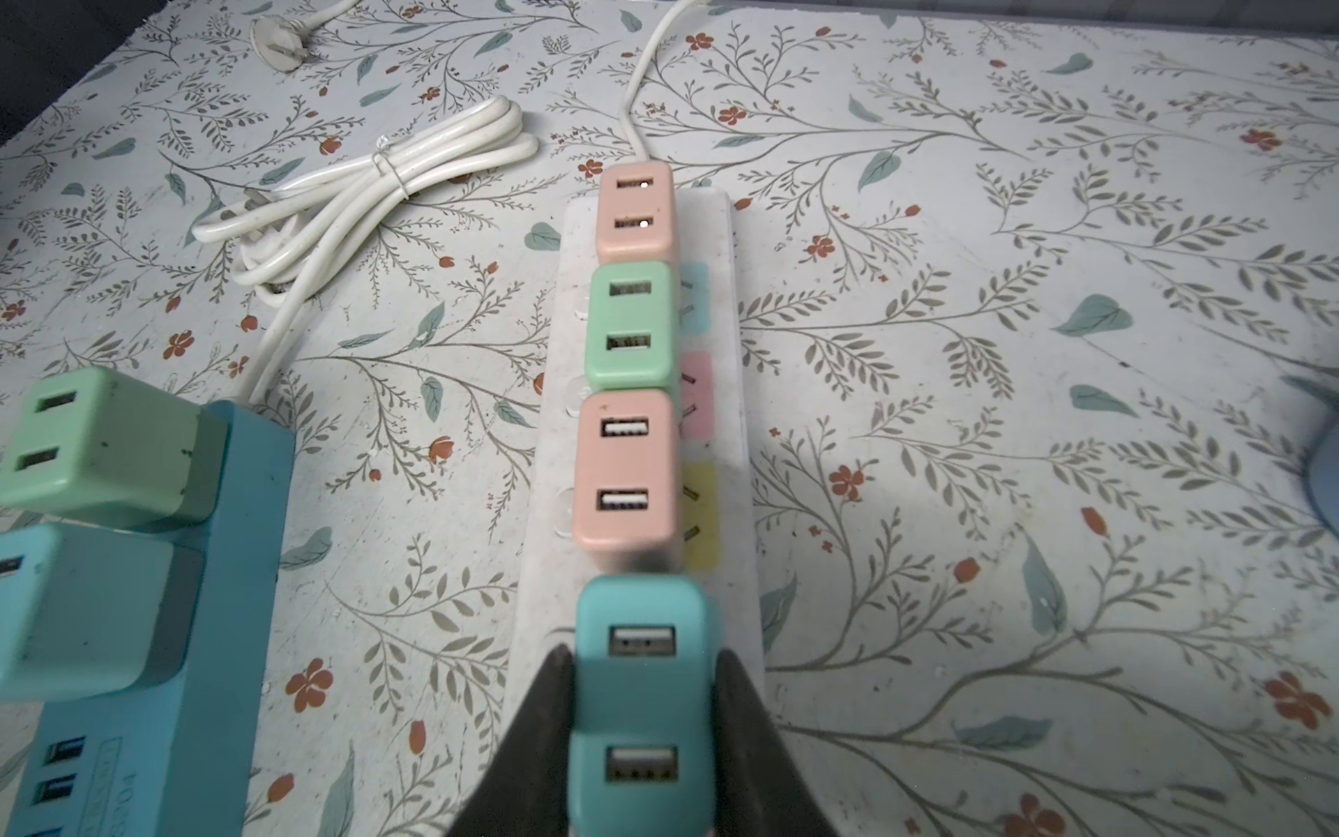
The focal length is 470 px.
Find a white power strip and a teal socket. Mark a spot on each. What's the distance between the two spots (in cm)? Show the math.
White power strip: at (713, 503), depth ≈ 15.7 cm
Teal socket: at (634, 294), depth ≈ 14.0 cm
Gap across the image ≈ 6.7 cm
Depth gap = 15.7 − 14.0 = 1.7 cm
Straight-line distance = √(gap across the image² + depth gap²) = √(6.7² + 1.7²) = 6.9 cm
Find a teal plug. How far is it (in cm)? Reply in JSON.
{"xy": [100, 591], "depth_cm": 13.5}
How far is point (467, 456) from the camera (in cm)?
20.9
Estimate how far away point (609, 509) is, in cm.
11.7
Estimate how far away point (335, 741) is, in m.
0.167
